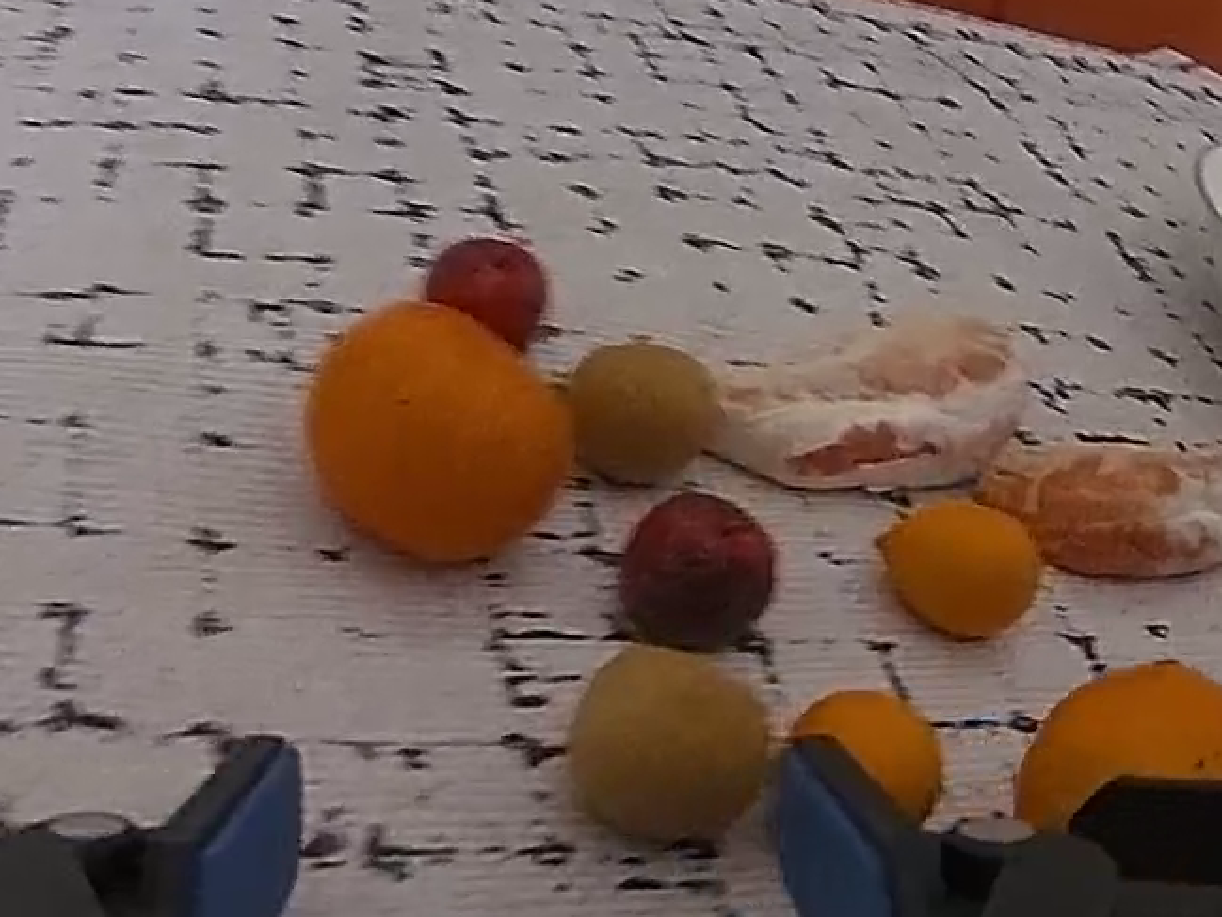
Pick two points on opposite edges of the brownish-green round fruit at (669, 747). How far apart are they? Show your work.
True size ≈ 2.6 cm
Edges: (646, 842), (693, 655)
Size in pixels = √((693 - 646)² + (842 - 655)²) = 193 px
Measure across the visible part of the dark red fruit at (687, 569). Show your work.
True size ≈ 2.5 cm
Edges: (623, 554), (773, 591)
Size in pixels = √((773 - 623)² + (591 - 554)²) = 154 px
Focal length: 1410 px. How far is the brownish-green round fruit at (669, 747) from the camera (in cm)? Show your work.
Depth = focal length × true size / size in pixels = 1410 × 2.6 / 193 = 19.0 cm
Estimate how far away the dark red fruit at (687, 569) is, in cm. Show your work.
Depth = focal length × true size / size in pixels = 1410 × 2.5 / 154 = 22.9 cm
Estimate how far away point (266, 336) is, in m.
0.257
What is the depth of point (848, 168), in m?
0.389
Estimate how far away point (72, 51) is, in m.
0.348
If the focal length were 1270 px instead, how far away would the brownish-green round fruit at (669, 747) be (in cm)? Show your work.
Depth = focal length × true size / size in pixels = 1270 × 2.6 / 193 = 17.1 cm
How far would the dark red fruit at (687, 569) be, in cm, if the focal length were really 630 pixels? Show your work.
Depth = focal length × true size / size in pixels = 630 × 2.5 / 154 = 10.2 cm
